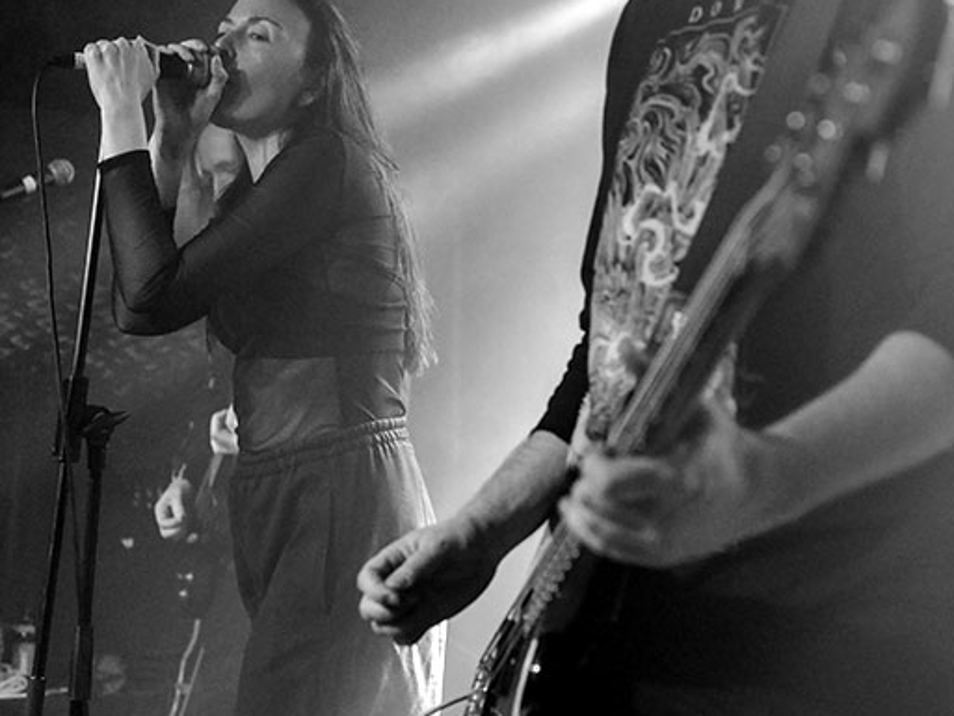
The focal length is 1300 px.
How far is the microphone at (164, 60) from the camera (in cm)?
162.0
